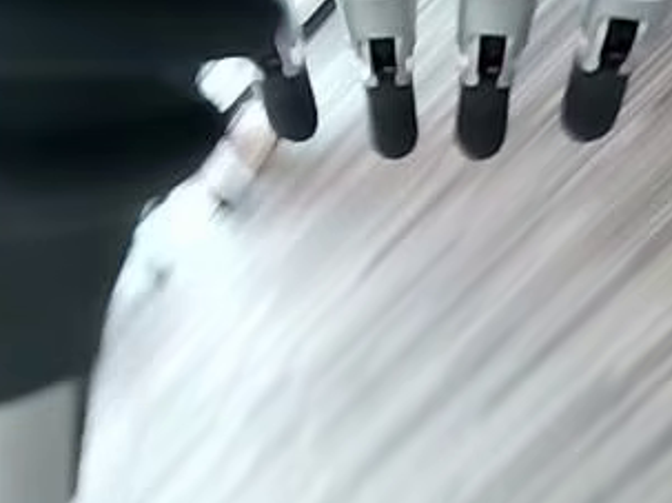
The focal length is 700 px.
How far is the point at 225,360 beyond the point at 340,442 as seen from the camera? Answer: Roughly 31.5 centimeters.
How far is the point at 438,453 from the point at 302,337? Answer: Somewhere around 38.3 centimeters.
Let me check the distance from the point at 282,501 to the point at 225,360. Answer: Around 36.3 centimeters.
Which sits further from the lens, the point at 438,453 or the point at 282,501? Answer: It would be the point at 282,501.
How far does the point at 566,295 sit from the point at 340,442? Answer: About 38.7 centimeters.
